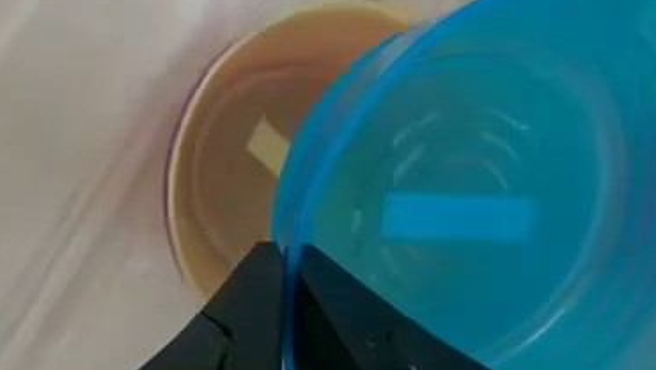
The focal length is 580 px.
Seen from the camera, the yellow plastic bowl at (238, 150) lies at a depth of 21.8 cm.
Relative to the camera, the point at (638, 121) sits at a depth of 15.9 cm.
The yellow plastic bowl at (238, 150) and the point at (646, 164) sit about 13.0 cm from each other.
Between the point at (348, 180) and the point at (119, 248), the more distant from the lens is the point at (119, 248).
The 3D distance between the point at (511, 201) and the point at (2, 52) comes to 16.6 cm.
